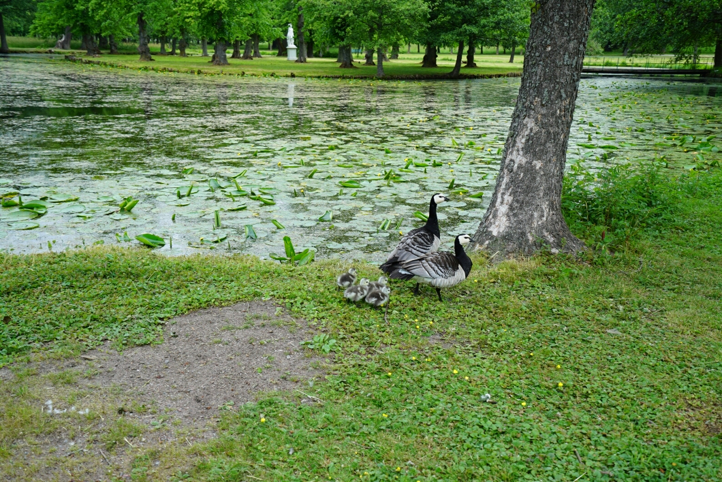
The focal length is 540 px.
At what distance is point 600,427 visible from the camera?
12.1 feet

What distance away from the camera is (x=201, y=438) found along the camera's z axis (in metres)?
3.54

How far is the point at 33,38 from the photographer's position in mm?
67500

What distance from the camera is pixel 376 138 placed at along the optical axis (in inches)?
556

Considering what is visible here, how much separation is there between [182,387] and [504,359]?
258cm

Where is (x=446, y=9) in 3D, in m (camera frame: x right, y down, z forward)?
(5.53, -14.95, 34.97)

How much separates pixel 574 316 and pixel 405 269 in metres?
1.69

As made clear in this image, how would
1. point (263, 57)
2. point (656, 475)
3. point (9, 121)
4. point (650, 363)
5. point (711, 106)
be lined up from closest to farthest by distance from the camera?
point (656, 475)
point (650, 363)
point (9, 121)
point (711, 106)
point (263, 57)

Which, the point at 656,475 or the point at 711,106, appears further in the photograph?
the point at 711,106

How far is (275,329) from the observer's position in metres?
4.92

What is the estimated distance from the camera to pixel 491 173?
10.8m

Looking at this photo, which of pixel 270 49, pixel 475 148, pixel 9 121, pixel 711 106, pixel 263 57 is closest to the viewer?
pixel 475 148

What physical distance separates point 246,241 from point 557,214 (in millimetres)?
4062

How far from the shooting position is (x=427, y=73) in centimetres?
3675

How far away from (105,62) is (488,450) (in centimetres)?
4284

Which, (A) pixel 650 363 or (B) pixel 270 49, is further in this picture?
(B) pixel 270 49

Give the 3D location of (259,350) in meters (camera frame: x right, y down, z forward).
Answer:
(-0.86, 0.93, 4.59)

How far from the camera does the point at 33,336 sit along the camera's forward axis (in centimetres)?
463

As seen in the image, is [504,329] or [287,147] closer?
[504,329]

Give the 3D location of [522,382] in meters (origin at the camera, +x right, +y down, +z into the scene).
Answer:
(1.24, 1.09, 4.17)

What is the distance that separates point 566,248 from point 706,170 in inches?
247

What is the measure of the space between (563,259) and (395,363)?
9.90 ft

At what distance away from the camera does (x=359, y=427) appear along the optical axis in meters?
3.66
